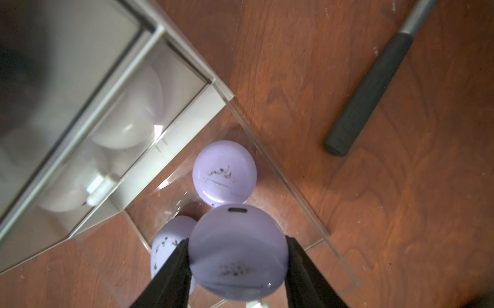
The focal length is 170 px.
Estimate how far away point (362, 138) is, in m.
0.13
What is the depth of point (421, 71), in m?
0.12
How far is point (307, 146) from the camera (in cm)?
13.7
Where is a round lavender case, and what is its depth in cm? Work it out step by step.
Location: (225, 171)
Edge pixels: (193, 177), (256, 168)
Size in pixels = √((256 − 193)² + (177 − 168)²) = 64 px
True size ≈ 4.9 cm
Distance = focal length × true size / size in pixels = 170 × 4.9 / 64 = 13.0 cm
